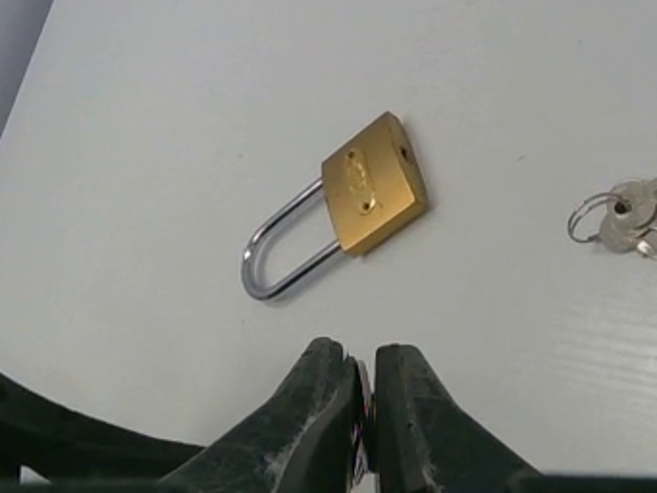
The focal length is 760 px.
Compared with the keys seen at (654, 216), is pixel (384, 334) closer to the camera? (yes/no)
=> no
